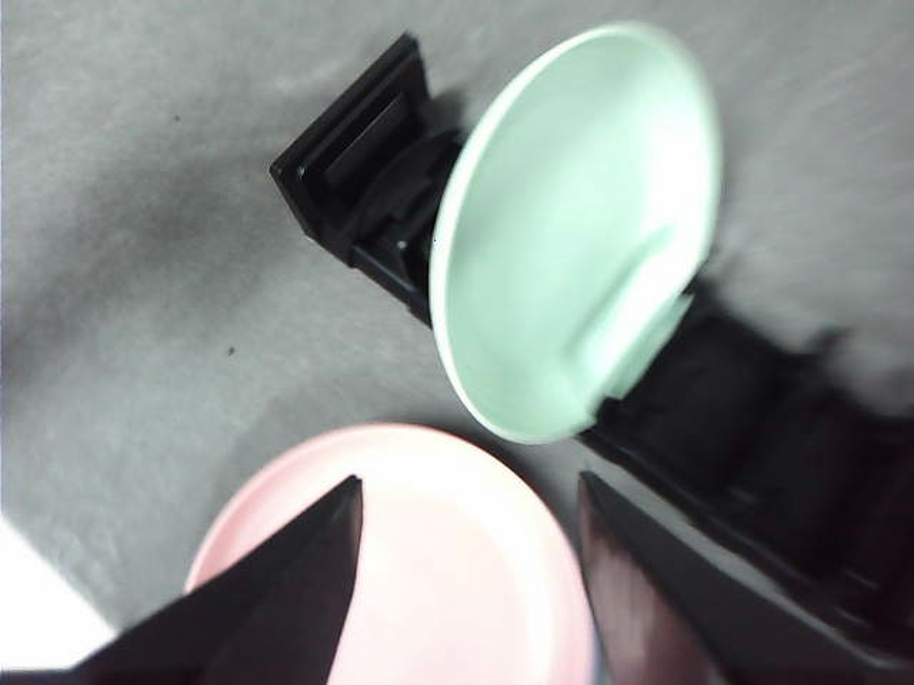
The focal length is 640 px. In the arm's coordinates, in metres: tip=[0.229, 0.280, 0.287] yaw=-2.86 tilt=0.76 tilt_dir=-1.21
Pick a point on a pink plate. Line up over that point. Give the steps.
Pink plate: pixel (467, 595)
Going straight down, the gripper lands at: (499, 566)
Error right in the image ≈ -0.018 m
Error up in the image ≈ -0.015 m
Image right, in the arm's axes = (cos(yaw), sin(yaw)) = (cos(-2.86), sin(-2.86)) = (-0.961, -0.278)
Image up, in the arm's axes = (-sin(yaw), cos(yaw)) = (0.278, -0.961)
Move = error right × image right + error up × image up = -0.018 × (-0.961, -0.278) + (-0.015) × (0.278, -0.961) = (0.013, 0.019) m
Target = tip + move = (0.229, 0.280) + (0.013, 0.019) = (0.242, 0.299) m
Distance to move = √(0.013² + 0.019²) = 0.023 m
Lined up already (within 0.02 m)? 0.023 ≥ 0.02, so no
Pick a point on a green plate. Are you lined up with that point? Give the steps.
Green plate: pixel (576, 224)
Going straight down, the gripper lands at: (499, 566)
Error right in the image ≈ 0.044 m
Error up in the image ≈ 0.165 m
Image right, in the arm's axes = (cos(yaw), sin(yaw)) = (cos(-2.86), sin(-2.86)) = (-0.961, -0.278)
Image up, in the arm's axes = (-sin(yaw), cos(yaw)) = (0.278, -0.961)
Move = error right × image right + error up × image up = 0.044 × (-0.961, -0.278) + 0.165 × (0.278, -0.961) = (0.004, -0.171) m
Target = tip + move = (0.229, 0.280) + (0.004, -0.171) = (0.233, 0.109) m
Distance to move = √(0.004² + (-0.171)²) = 0.171 m
Lined up (within 0.02 m)? 0.171 ≥ 0.02, so no
